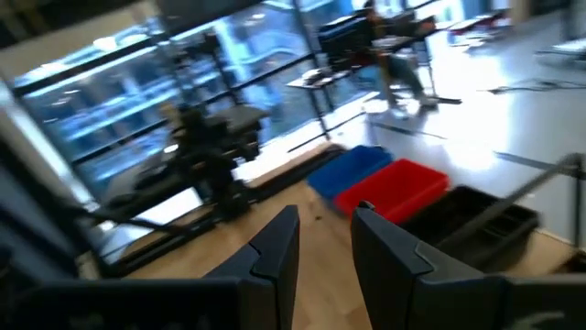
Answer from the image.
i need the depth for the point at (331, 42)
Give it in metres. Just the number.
2.26
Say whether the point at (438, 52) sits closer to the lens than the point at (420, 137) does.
no
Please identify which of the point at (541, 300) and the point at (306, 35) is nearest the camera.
point at (541, 300)
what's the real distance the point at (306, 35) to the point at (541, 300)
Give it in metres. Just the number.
3.87
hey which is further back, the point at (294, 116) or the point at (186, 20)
point at (294, 116)
